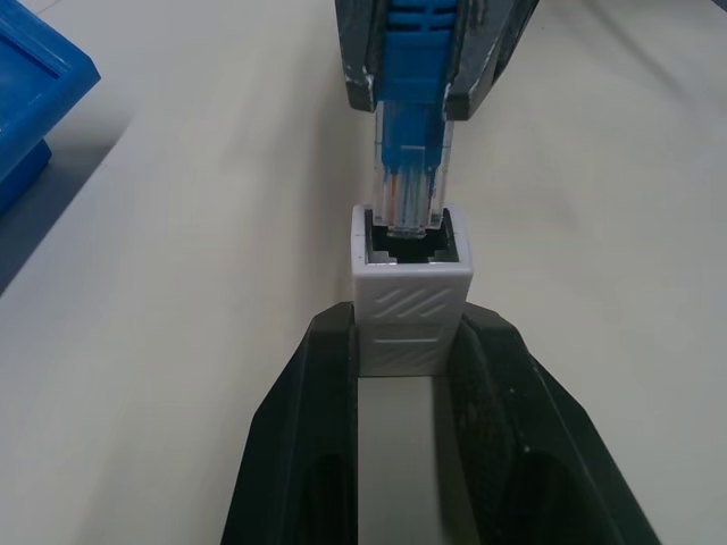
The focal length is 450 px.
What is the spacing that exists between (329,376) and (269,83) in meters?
0.166

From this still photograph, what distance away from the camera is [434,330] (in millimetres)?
83

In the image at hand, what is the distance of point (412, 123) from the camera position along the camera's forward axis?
70 mm

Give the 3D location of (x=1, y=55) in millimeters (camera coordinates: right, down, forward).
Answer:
(-100, -61, 122)

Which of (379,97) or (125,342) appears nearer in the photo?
(379,97)

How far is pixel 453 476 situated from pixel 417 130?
62 millimetres

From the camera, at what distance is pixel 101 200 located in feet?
0.476

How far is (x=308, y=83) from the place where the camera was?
0.195 m

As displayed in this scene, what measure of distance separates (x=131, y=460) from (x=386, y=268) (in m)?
0.064

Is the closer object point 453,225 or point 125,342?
point 453,225

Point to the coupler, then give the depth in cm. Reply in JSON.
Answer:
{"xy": [409, 304], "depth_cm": 7.9}

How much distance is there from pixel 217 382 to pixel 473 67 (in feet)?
0.260

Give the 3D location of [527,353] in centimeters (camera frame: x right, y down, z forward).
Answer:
(2.6, 1.3, 7.2)

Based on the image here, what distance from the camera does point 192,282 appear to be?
0.119 m

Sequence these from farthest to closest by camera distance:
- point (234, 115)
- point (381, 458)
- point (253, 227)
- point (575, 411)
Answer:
point (234, 115), point (253, 227), point (381, 458), point (575, 411)

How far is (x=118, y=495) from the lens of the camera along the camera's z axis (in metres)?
0.084

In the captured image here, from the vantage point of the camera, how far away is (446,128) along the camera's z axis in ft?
0.230

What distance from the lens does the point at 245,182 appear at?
0.149m

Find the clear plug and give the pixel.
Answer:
[411,189]
